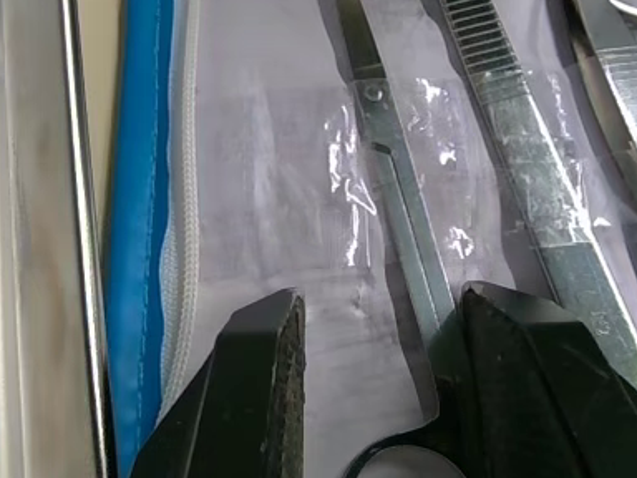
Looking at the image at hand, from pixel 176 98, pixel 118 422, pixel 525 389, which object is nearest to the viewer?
pixel 525 389

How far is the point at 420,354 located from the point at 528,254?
0.082ft

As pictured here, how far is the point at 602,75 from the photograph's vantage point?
11.9 centimetres

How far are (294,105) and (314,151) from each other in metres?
0.011

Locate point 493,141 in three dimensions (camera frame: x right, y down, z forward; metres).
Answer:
(0.032, -0.018, 0.117)

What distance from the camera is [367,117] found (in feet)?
0.393

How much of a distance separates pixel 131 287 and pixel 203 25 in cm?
5.6

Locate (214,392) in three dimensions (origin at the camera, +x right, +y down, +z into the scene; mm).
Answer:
(-11, 17, 71)

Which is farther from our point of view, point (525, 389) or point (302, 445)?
point (302, 445)

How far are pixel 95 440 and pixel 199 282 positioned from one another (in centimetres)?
3.1

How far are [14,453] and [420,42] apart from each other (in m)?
0.102

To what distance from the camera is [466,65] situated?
0.407 feet

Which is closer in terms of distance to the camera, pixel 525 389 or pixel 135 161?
pixel 525 389

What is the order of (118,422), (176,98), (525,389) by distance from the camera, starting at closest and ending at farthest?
1. (525,389)
2. (118,422)
3. (176,98)

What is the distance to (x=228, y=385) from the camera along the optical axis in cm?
7.1

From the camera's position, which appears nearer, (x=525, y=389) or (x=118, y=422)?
(x=525, y=389)

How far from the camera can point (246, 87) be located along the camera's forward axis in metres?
0.123

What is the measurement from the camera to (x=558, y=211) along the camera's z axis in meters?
0.111

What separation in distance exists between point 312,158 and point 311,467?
52mm

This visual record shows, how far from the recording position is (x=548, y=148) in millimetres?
116

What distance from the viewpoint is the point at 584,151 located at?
11.6cm

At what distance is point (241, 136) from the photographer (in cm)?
11.8

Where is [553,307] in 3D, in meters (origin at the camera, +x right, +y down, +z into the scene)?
(0.029, 0.009, 0.080)
